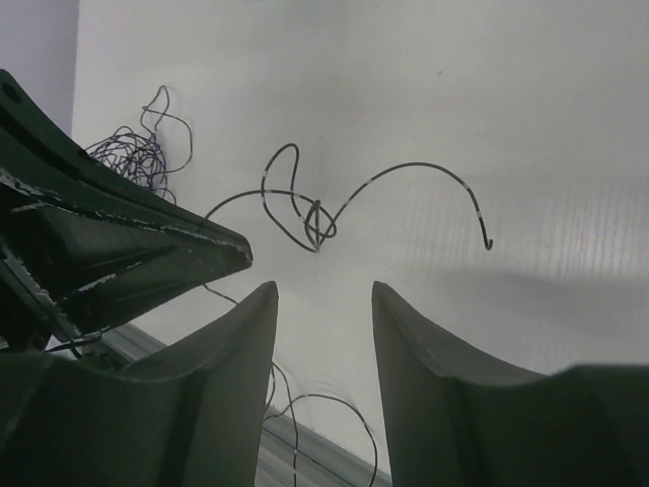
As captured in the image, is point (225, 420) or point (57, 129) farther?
point (57, 129)

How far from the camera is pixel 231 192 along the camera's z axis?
1.234 feet

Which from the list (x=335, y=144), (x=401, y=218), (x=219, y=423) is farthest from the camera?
(x=335, y=144)

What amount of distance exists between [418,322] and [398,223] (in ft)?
0.531

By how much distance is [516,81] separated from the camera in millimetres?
213

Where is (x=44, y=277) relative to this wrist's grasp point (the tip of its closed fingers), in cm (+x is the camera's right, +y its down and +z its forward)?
(-10.9, -0.6, 0.3)

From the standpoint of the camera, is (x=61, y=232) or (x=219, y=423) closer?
(x=219, y=423)

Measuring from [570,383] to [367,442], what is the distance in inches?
10.51

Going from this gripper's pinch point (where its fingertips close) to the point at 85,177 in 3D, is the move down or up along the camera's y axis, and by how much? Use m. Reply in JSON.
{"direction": "up", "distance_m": 0.045}

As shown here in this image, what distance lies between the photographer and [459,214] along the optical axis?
23.3 centimetres

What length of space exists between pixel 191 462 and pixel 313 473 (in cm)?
27.5

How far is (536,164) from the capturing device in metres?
0.206

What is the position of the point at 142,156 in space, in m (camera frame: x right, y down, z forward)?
(-0.214, -0.107, 0.459)

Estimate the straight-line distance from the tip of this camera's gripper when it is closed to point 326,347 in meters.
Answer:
0.158

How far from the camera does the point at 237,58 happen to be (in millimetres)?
374

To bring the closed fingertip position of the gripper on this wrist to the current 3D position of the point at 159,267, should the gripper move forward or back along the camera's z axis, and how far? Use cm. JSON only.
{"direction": "forward", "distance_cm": 2.7}

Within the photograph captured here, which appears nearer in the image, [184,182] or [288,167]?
[288,167]

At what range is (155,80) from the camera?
480mm

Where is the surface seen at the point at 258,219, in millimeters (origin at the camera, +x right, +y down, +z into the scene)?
(-60, -26, 350)

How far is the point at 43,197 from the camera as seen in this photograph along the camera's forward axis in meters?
0.139

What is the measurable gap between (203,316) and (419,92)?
293 millimetres

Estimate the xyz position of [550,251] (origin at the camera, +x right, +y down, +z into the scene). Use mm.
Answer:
(115, 1, 202)

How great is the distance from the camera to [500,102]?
0.717 ft

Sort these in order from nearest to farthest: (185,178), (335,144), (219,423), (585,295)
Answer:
(219,423)
(585,295)
(335,144)
(185,178)

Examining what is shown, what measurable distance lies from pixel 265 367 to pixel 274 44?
30.6 centimetres

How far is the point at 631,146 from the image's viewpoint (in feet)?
0.593

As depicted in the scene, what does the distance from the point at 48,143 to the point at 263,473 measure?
12.18 inches
